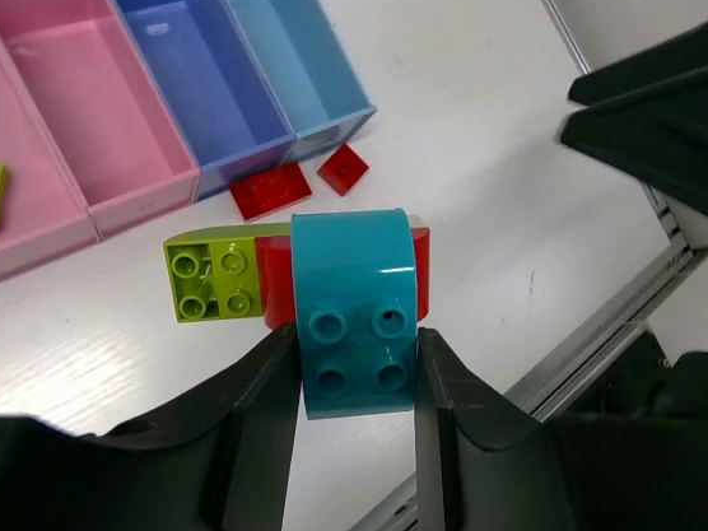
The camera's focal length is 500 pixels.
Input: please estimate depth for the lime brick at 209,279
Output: About 16.6 cm.
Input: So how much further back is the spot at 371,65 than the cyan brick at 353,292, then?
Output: About 36.6 cm.
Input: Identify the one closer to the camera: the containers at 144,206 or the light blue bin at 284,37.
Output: The containers.
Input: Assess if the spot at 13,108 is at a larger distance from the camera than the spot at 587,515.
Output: Yes.
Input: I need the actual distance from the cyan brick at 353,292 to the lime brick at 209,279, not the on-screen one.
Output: About 6.0 cm.
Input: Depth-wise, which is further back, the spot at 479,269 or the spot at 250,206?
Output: The spot at 479,269.
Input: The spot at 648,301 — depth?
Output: About 58.3 cm.
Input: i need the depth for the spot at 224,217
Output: About 41.6 cm.
